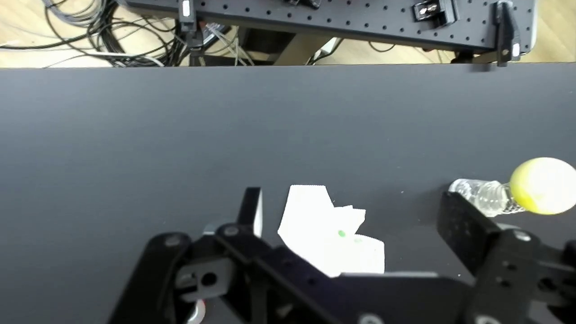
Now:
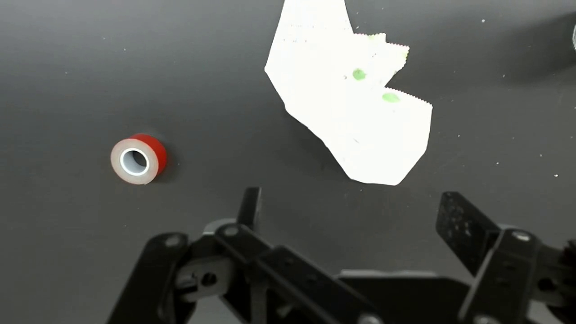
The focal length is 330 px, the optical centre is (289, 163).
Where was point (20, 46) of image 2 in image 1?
[96, 236]
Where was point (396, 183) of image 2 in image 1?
hidden
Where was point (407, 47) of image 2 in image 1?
[364, 210]
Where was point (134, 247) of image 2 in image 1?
out of view
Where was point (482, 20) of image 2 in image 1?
[402, 192]
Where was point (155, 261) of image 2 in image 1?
on the gripper
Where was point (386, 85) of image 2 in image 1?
[355, 233]
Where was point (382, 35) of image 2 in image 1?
[350, 206]
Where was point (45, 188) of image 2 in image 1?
out of view
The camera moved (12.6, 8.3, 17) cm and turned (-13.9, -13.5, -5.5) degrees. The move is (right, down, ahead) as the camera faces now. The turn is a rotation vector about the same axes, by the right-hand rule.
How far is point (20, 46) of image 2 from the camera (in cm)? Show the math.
Same point in image 1: (96, 236)
Lens distortion: small
Without the rotation = (96, 236) rotated by (13.9, 13.5, 5.5) degrees = (190, 138)
Disparity in x = 190 - 20 = 170 px
Pixels from centre = 190 - 289 = -99 px
Depth = (focal length * move right - pixels from centre * move ahead) / disparity = (330 * 12.6 - (-99) * 17) / 170 = (4158 - (-1683)) / 170 = 5841 / 170 = 34.4 cm
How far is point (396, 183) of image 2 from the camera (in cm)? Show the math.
Same point in image 1: hidden, so can't triangulate
Estimated depth ≈ 37.7 cm
